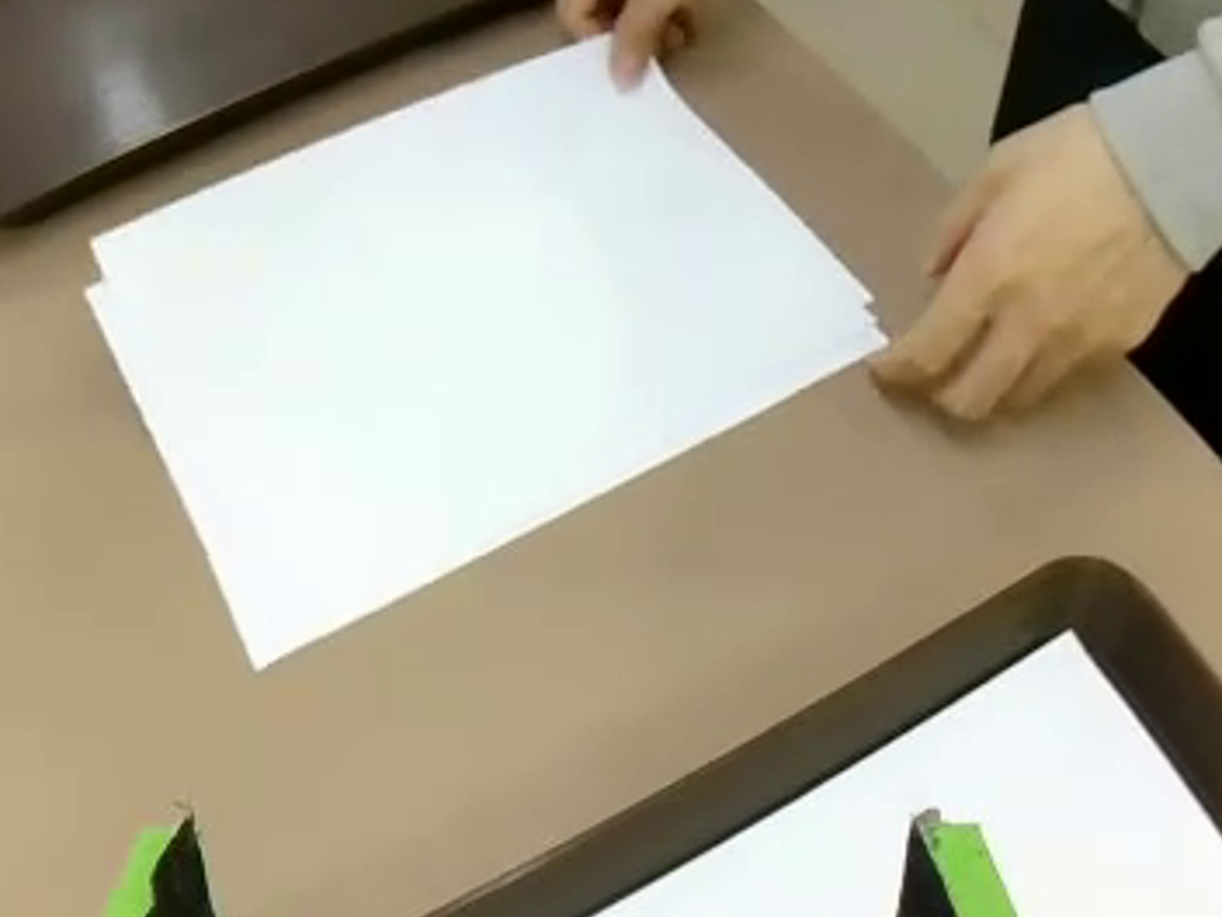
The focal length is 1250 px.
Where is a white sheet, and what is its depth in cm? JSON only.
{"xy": [463, 314], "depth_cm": 55.4}
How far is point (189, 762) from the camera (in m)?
0.458
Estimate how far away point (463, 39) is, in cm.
65.8
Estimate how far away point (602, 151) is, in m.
0.598
